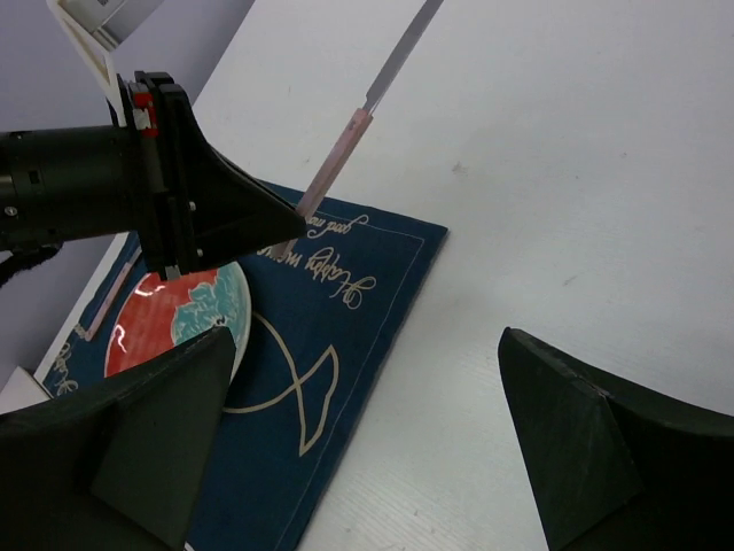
how far away is the point at <537, 429> from the camera in this shot
(in metres)

Approximately 0.11 m

What distance separates the point at <577, 63> from the camera? (in metres)

Approximately 0.42 m

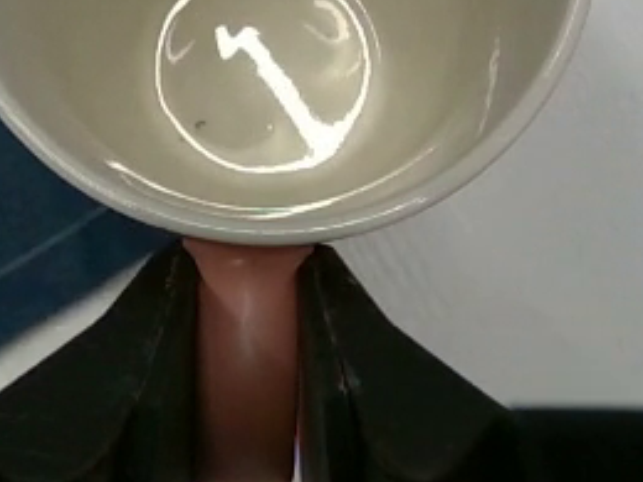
how far away is the point at <634, 65> from the camera in this shot
(in metres)

Approximately 0.28 m

What distance separates the point at <438, 438> from the camera? (in metres)

Approximately 0.08 m

